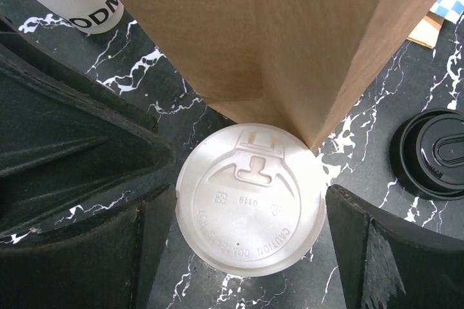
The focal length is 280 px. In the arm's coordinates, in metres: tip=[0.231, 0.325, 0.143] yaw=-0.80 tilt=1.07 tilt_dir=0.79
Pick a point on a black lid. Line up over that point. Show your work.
Black lid: at (442, 144)
Spot straight below the gripper: (248, 190)
Error right in the picture ~ 0.170 m
Error up in the picture ~ 0.047 m
Picture right, in the arm's axes = (cos(yaw), sin(yaw)) = (cos(-0.80), sin(-0.80)) = (0.697, -0.717)
Picture up, in the arm's axes = (-sin(yaw), cos(yaw)) = (0.717, 0.697)
Move = error right * picture right + error up * picture up = 0.170 * (0.697, -0.717) + 0.047 * (0.717, 0.697) = (0.152, -0.089) m
Goal = tip + move = (0.231, 0.325) + (0.152, -0.089) = (0.383, 0.236) m
Length of the move = sqrt(0.152**2 + (-0.089)**2) = 0.176 m
Lined up to begin with (within 0.02 m)? 0.176 >= 0.02, so no
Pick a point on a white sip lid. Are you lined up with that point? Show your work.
White sip lid: at (250, 208)
Spot straight below the gripper: (248, 190)
Error right in the picture ~ 0.002 m
Error up in the picture ~ -0.010 m
Picture right, in the arm's axes = (cos(yaw), sin(yaw)) = (cos(-0.80), sin(-0.80)) = (0.697, -0.717)
Picture up, in the arm's axes = (-sin(yaw), cos(yaw)) = (0.717, 0.697)
Move = error right * picture right + error up * picture up = 0.002 * (0.697, -0.717) + (-0.010) * (0.717, 0.697) = (-0.006, -0.008) m
Goal = tip + move = (0.231, 0.325) + (-0.006, -0.008) = (0.225, 0.317) m
Length of the move = sqrt((-0.006)**2 + (-0.008)**2) = 0.010 m
Lined up (within 0.02 m)? 0.010 < 0.02, so yes
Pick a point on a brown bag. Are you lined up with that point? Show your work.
Brown bag: at (254, 71)
Spot straight below the gripper: (248, 190)
Error right in the picture ~ 0.002 m
Error up in the picture ~ 0.077 m
Picture right, in the arm's axes = (cos(yaw), sin(yaw)) = (cos(-0.80), sin(-0.80)) = (0.697, -0.717)
Picture up, in the arm's axes = (-sin(yaw), cos(yaw)) = (0.717, 0.697)
Move = error right * picture right + error up * picture up = 0.002 * (0.697, -0.717) + 0.077 * (0.717, 0.697) = (0.057, 0.052) m
Goal = tip + move = (0.231, 0.325) + (0.057, 0.052) = (0.288, 0.377) m
Length of the move = sqrt(0.057**2 + 0.052**2) = 0.077 m
Lined up (within 0.02 m)? 0.077 >= 0.02, so no
